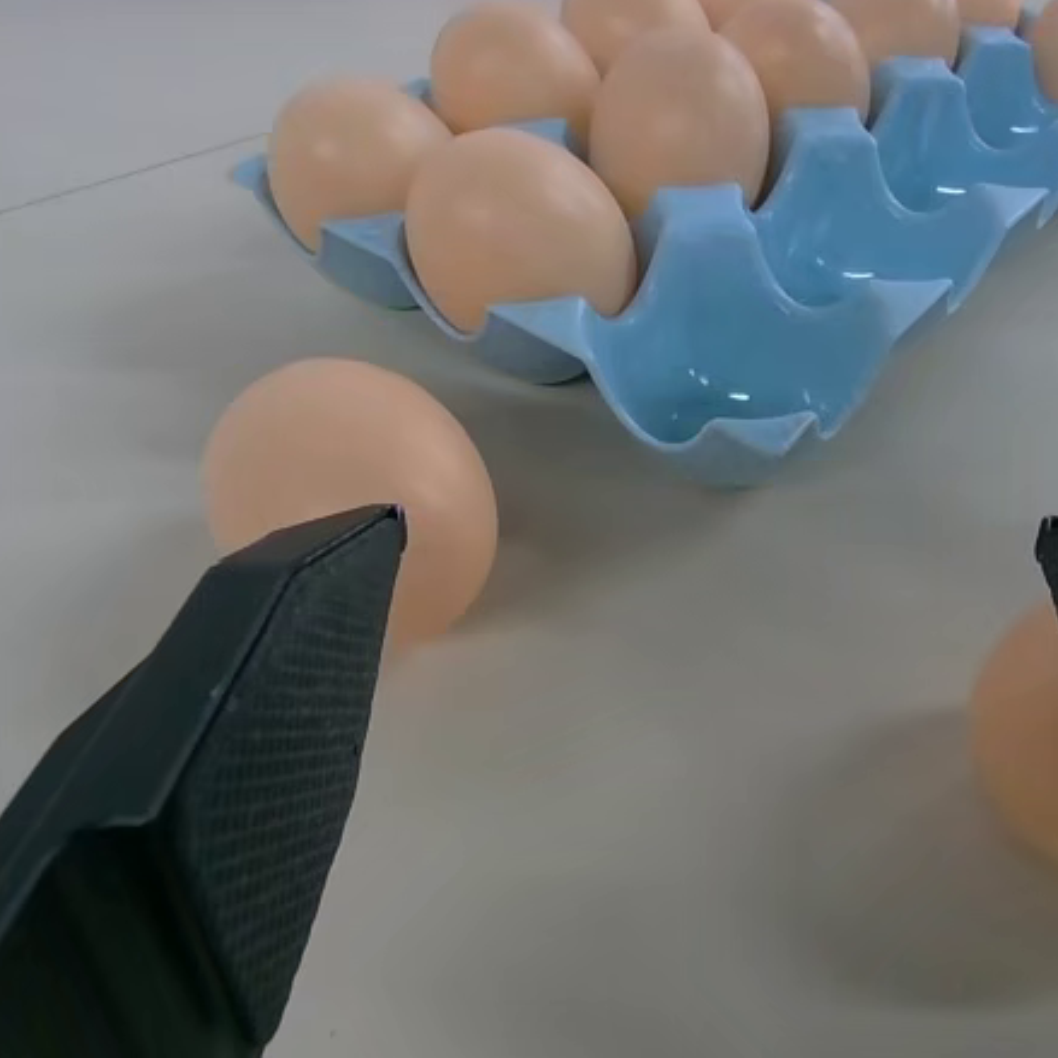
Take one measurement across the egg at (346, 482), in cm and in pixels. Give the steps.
Physical size: about 4.2 cm
Opposite edges: (225, 413), (491, 565)
Size in the image = sqrt((491 - 225)^2 + (565 - 413)^2) = 306 px
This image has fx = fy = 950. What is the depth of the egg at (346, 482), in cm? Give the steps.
Distance from the camera = focal length * physical size / size in the image = 950 * 4.2 / 306 = 13.0 cm
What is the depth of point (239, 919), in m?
0.063
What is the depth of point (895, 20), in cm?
24.6
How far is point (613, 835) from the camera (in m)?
0.121
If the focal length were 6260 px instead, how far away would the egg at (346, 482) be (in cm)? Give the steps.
Distance from the camera = focal length * physical size / size in the image = 6260 * 4.2 / 306 = 85.9 cm
